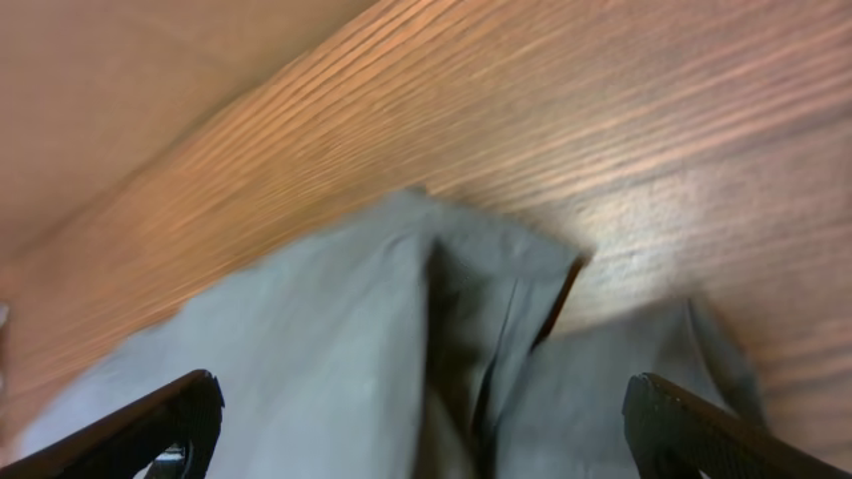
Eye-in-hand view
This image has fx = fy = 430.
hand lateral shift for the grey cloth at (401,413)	Left: 0.3 in
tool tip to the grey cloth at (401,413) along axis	1.6 in
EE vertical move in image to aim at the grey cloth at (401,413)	Down
